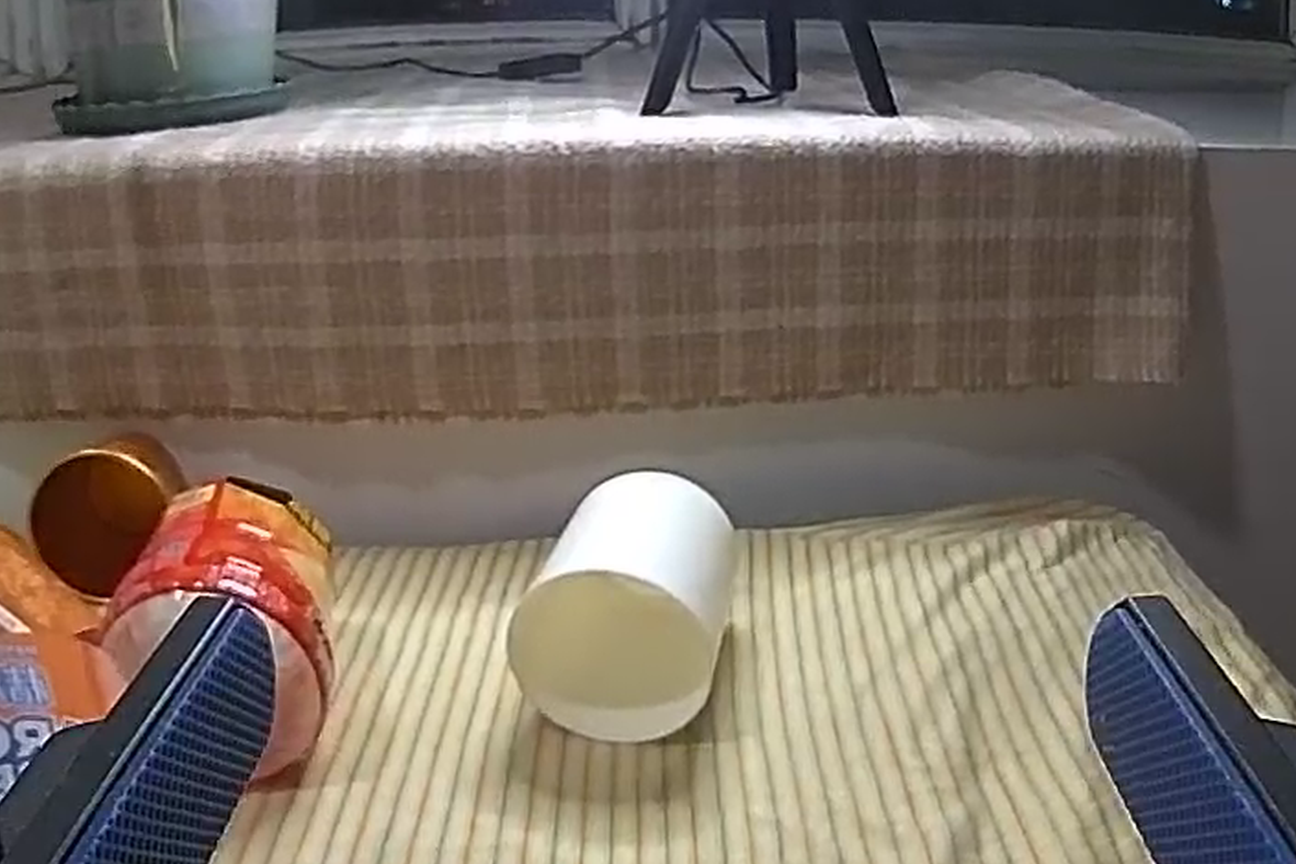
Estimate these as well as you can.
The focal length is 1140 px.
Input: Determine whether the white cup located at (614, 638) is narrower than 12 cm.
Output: Yep
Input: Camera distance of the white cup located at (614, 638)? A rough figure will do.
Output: 37 cm.
